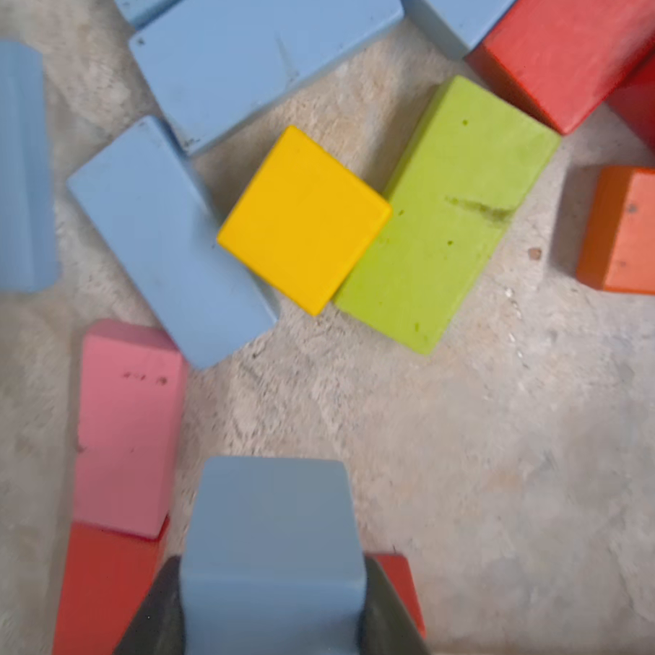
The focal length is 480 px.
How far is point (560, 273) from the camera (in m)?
0.135
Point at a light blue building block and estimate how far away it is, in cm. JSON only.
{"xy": [275, 560], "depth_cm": 7.3}
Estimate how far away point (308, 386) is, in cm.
14.7
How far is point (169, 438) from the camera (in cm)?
13.9
